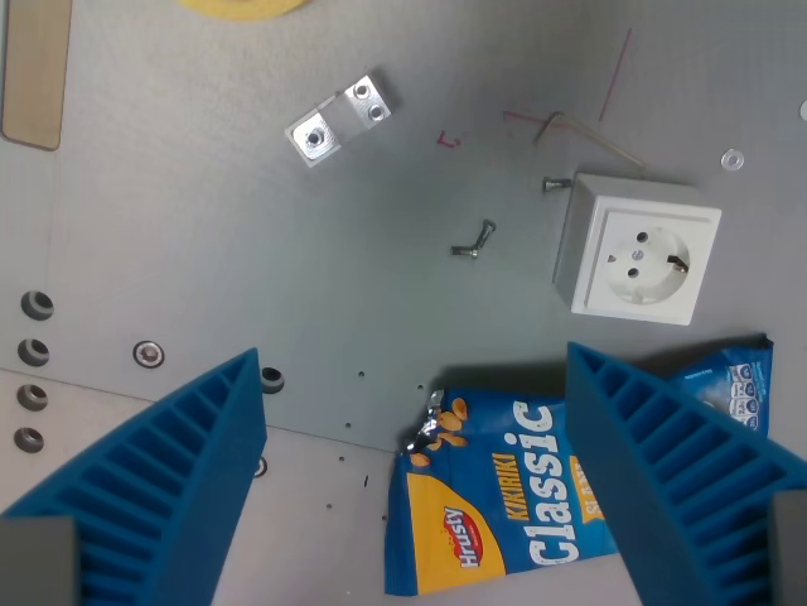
Question: Let's figure out how wide the socket is. Give it in cm. No need to be exact. Tell me briefly.
Answer: For the socket, the width is 7 cm.

Question: How far away from the viewer does the socket sit? Give it in cm. No need to be exact. Tell me briefly.
Answer: The camera sees the socket at a depth of 39 cm.

